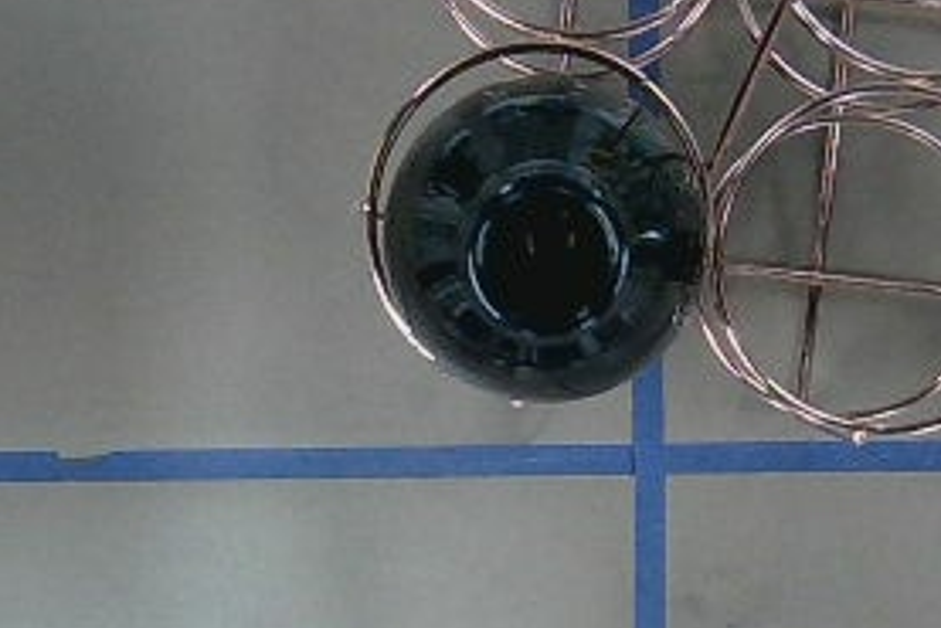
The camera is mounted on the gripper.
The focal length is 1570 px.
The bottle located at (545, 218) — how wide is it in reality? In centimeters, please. About 6.9cm across.
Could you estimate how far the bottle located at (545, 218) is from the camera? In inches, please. Roughly 9.6in.
